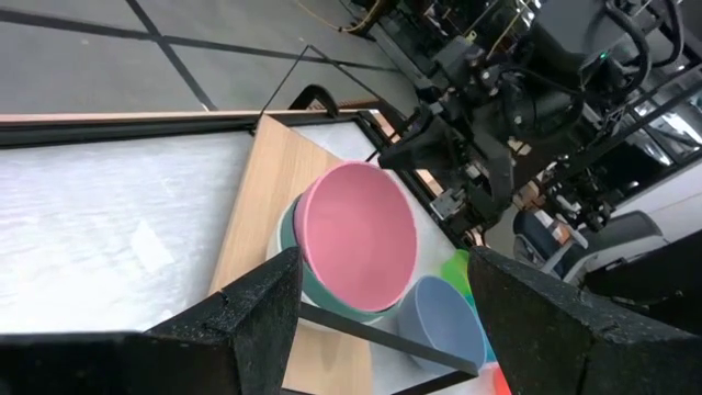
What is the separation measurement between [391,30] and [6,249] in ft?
14.873

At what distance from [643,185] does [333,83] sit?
2944mm

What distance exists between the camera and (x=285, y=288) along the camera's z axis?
85mm

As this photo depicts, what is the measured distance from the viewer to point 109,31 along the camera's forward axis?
1661 millimetres

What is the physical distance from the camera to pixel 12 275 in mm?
280

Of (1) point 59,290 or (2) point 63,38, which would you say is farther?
(2) point 63,38

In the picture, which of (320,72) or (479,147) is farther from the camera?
(320,72)

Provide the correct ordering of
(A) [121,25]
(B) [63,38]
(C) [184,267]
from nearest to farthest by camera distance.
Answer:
(C) [184,267]
(B) [63,38]
(A) [121,25]

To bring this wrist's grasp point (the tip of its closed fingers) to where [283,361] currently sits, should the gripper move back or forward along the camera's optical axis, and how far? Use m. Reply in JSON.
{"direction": "back", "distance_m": 0.023}

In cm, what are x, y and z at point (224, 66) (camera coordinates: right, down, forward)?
(-78.2, -80.8, 212.2)

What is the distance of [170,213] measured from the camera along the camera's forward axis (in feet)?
1.329

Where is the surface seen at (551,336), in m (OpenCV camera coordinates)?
(0.038, 0.026, 0.069)

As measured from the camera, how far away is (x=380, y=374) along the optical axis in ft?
1.552

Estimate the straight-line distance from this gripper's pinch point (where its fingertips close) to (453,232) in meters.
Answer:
0.788

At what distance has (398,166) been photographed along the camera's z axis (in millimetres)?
372

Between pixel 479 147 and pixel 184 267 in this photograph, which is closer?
pixel 479 147

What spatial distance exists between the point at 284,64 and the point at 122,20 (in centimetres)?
110.9

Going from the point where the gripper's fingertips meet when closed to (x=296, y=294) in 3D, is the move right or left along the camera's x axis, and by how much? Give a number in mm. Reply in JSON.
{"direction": "left", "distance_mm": 26}

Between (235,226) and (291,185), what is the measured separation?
0.412 ft

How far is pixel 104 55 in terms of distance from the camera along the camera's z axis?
61.14 inches

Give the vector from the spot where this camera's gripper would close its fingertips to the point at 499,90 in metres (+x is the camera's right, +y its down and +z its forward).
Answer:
(0.119, -0.117, 0.204)

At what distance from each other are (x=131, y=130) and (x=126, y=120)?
0.048 ft

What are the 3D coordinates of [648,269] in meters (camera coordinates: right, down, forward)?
(2.826, 0.658, 3.369)

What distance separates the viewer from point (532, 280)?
3.15 inches

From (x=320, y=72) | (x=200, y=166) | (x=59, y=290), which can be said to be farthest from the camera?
(x=320, y=72)

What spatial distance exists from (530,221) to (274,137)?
2549 mm

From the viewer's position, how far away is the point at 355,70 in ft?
11.693
